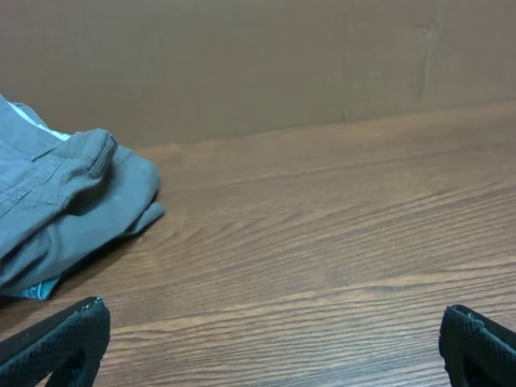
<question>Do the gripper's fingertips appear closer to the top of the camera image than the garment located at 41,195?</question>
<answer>No.</answer>
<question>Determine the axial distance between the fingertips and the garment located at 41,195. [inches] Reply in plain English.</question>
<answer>Ignoring sideways offset, the garment located at 41,195 is ahead of the fingertips along the tool axis by 8.2 in.</answer>
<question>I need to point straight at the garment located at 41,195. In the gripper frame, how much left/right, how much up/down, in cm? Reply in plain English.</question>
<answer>The sideways and vertical offset from the gripper's axis to the garment located at 41,195 is 21.2 cm left and 6.5 cm down.</answer>
